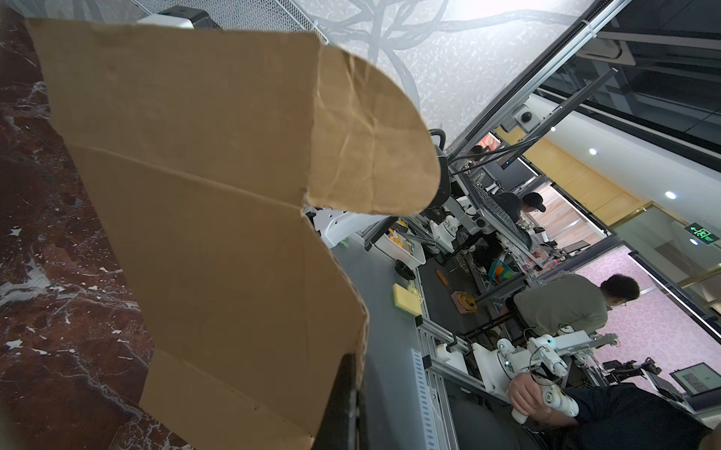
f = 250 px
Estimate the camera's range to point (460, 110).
I'd estimate 68.8 cm.
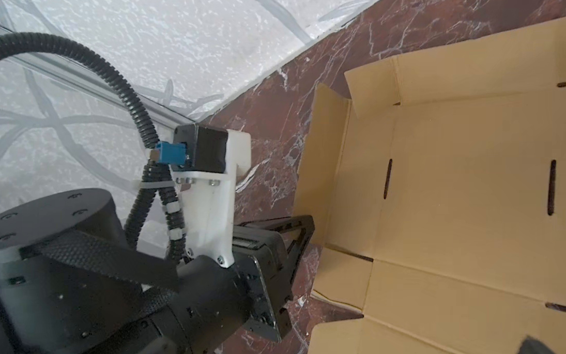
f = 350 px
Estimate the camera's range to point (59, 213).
I'd estimate 19.3 cm.
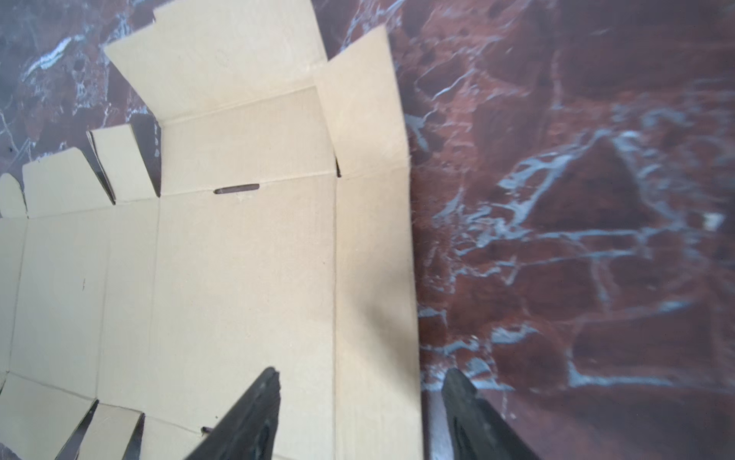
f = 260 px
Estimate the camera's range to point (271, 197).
I'd estimate 16.8 cm.
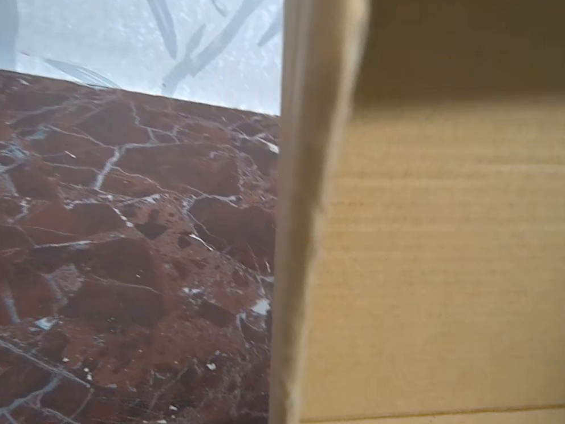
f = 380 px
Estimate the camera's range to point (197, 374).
I'd estimate 29.0 cm.
